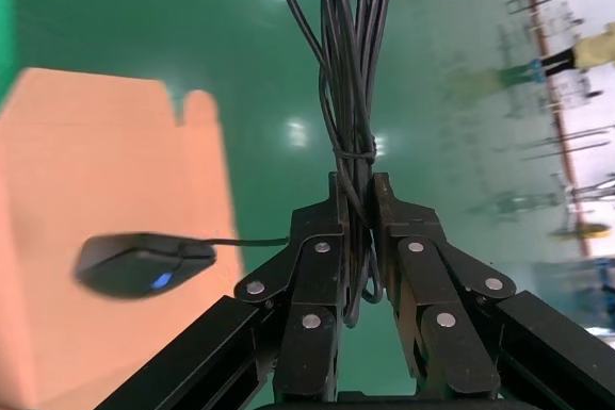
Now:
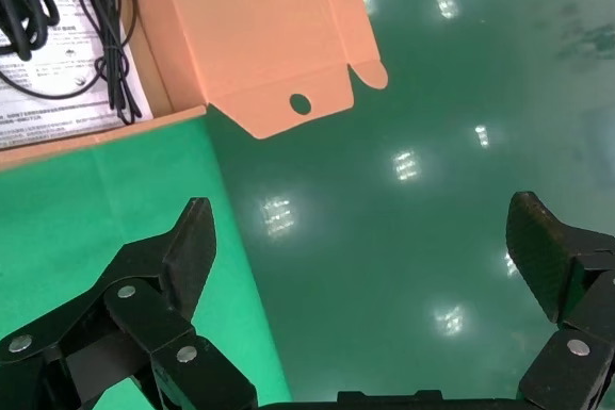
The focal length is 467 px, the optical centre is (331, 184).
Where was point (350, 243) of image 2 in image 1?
out of view
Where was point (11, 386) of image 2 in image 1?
on the gripper
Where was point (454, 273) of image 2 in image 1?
out of view
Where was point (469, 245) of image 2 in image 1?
out of view
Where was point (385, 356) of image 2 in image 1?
out of view
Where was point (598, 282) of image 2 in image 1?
on the gripper
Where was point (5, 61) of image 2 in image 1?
out of view
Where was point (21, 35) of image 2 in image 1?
out of view
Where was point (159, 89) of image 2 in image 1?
out of view
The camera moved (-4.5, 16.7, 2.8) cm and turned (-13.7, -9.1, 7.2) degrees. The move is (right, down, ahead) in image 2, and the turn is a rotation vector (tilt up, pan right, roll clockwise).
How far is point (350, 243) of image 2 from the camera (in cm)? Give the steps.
Same point in image 1: out of view, so can't triangulate
Estimated depth ≈ 55.3 cm
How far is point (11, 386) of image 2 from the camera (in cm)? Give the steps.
Same point in image 1: it moves with the camera, so can't triangulate
Estimated depth ≈ 7.7 cm
